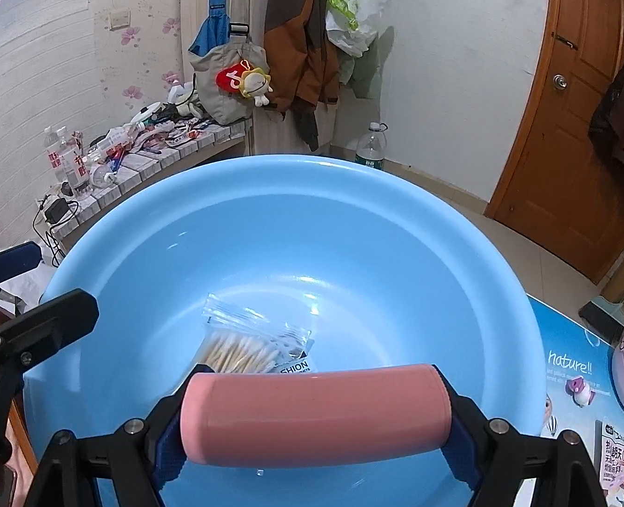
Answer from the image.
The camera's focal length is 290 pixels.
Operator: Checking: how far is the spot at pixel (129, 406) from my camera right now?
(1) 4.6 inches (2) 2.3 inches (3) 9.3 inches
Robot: (1)
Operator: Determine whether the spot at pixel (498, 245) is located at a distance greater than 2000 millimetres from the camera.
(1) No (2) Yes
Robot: (1)
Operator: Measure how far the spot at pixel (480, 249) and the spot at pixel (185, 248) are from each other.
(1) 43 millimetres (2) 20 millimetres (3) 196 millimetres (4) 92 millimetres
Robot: (3)
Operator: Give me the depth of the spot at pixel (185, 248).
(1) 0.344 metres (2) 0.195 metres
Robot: (2)
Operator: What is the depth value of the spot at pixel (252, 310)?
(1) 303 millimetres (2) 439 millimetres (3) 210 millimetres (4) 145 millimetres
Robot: (3)
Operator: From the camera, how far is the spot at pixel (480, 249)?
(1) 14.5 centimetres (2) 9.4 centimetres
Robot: (1)
